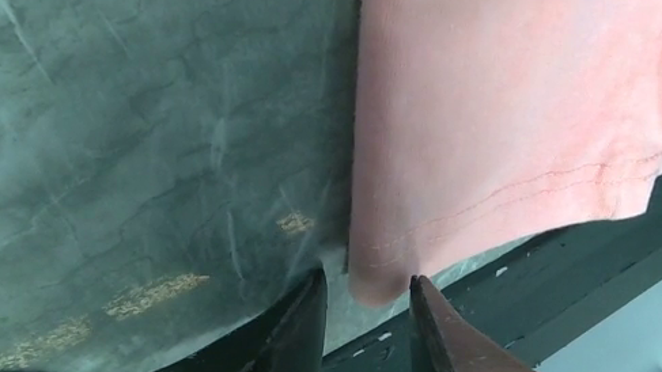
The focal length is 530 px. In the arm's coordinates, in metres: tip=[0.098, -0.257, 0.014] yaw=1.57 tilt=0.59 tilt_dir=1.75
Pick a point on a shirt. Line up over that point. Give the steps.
Shirt: at (552, 71)
Where the gripper would land: (365, 285)
Offset right in the picture ≈ 0.056 m
Offset up in the picture ≈ 0.050 m
Picture right, in the arm's axes = (cos(yaw), sin(yaw)) = (cos(1.57), sin(1.57)) = (0.001, 1.000)
Picture up, in the arm's axes = (-sin(yaw), cos(yaw)) = (-1.000, 0.001)
Move = offset right × picture right + offset up × picture up = 0.056 × (0.001, 1.000) + 0.050 × (-1.000, 0.001) = (-0.050, 0.056) m
Goal = tip + move = (0.098, -0.257) + (-0.050, 0.056) = (0.048, -0.201) m
Length of the move = √((-0.050)² + 0.056²) = 0.075 m
Lined up already (within 0.02 m)? 0.075 ≥ 0.02, so no
